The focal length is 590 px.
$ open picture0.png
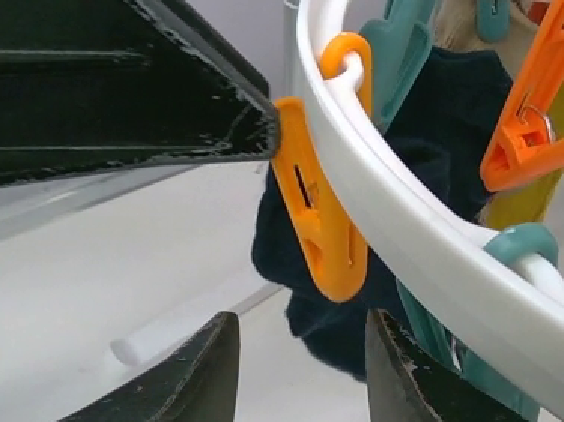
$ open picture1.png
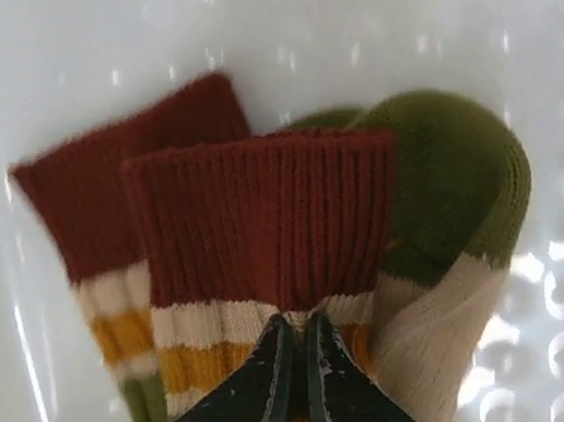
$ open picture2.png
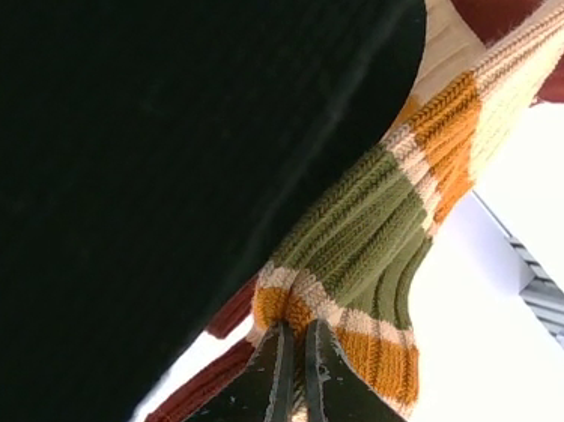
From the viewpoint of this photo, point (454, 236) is 69.7 cm away.
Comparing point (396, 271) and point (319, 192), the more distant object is point (396, 271).
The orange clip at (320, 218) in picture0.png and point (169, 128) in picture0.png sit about 4.4 cm from each other.
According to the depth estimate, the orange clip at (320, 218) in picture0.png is 15.3 cm from the camera.
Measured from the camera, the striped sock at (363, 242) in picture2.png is 14.2 cm away.
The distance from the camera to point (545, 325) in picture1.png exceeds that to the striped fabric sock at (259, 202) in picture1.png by 2.1 cm.
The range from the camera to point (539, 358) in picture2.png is 75.1 cm.
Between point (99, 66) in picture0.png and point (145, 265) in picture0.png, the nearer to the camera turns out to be point (99, 66) in picture0.png.
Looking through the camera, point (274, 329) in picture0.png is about 49.5 cm away.
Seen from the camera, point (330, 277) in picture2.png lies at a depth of 13.9 cm.
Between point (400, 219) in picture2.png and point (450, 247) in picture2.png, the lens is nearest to point (400, 219) in picture2.png.
